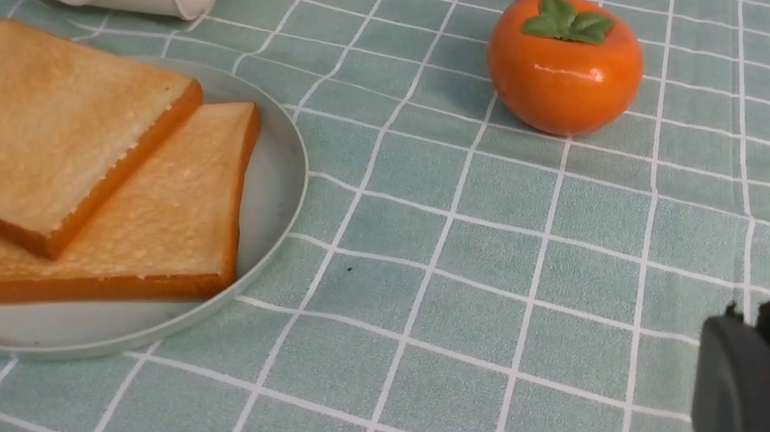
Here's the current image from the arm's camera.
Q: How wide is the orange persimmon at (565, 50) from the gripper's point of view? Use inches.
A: Maybe 3.3 inches.
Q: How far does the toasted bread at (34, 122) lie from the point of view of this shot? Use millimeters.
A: The toasted bread at (34, 122) sits about 358 millimeters away.
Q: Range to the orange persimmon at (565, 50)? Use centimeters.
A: Approximately 39.7 centimeters.
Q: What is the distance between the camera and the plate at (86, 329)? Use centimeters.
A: The plate at (86, 329) sits about 31.9 centimeters away.
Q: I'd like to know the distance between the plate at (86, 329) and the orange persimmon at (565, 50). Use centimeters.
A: I get 25.9 centimeters.
